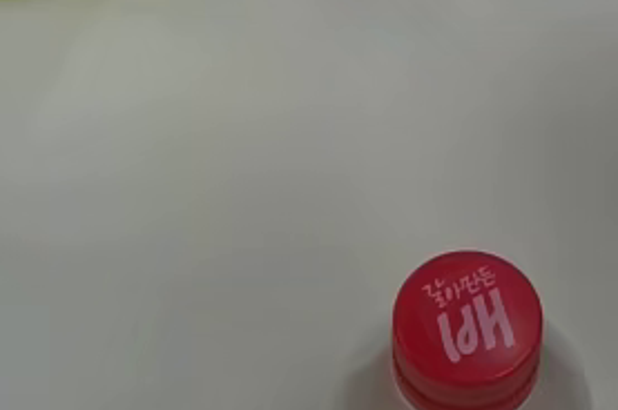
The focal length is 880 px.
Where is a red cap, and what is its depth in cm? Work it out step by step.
Pixel: (465, 335)
Edge pixels: (393, 338), (541, 338)
Size in the image = 541 - 393 = 148 px
Physical size ≈ 2.9 cm
Depth = focal length * physical size / size in the image = 880 * 2.9 / 148 = 17.2 cm
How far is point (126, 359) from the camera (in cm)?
39.4
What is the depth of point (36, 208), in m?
0.433
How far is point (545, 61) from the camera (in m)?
0.476
